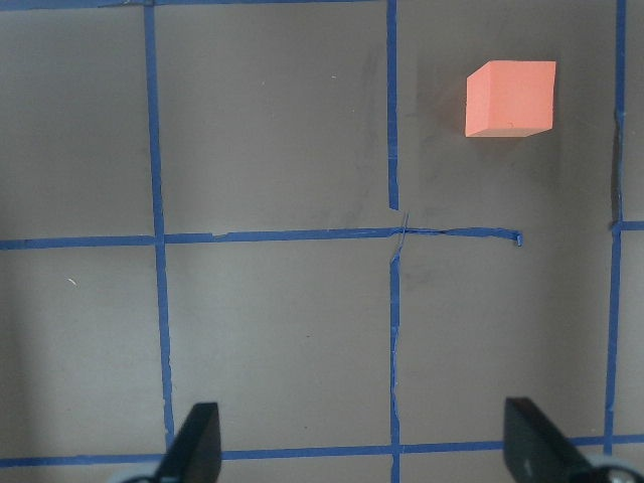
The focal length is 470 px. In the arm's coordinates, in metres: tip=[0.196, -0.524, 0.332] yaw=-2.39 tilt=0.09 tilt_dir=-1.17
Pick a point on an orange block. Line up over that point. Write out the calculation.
Orange block: at (510, 93)
Going straight down, the gripper lands at: (329, 290)
Error right in the picture: about 0.164 m
Error up in the picture: about 0.182 m
Picture right, in the arm's axes = (cos(yaw), sin(yaw)) = (cos(-2.39), sin(-2.39)) = (-0.731, -0.683)
Picture up, in the arm's axes = (-sin(yaw), cos(yaw)) = (0.683, -0.731)
Move = error right * picture right + error up * picture up = 0.164 * (-0.731, -0.683) + 0.182 * (0.683, -0.731) = (0.004, -0.245) m
New position = tip + move = (0.196, -0.524) + (0.004, -0.245) = (0.200, -0.769) m
Distance to move = sqrt(0.004^2 + (-0.245)^2) = 0.245 m
Already lined up (within 0.02 m)? 0.245 >= 0.02, so no
